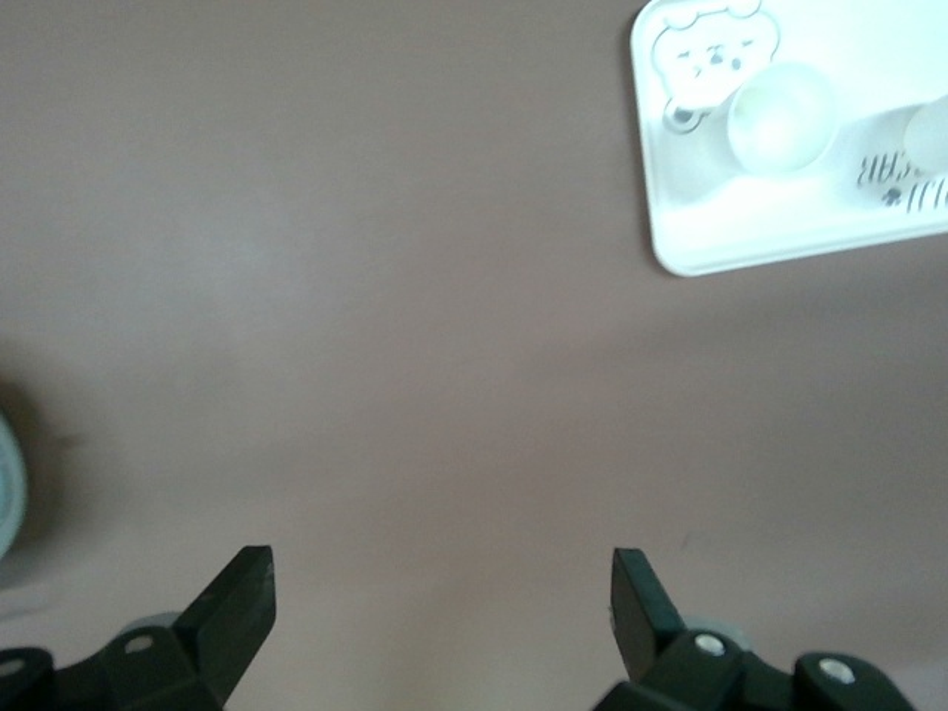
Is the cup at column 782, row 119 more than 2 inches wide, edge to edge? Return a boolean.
true
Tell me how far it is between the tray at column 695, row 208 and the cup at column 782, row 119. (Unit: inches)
3.9
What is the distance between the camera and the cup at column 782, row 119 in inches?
18.6
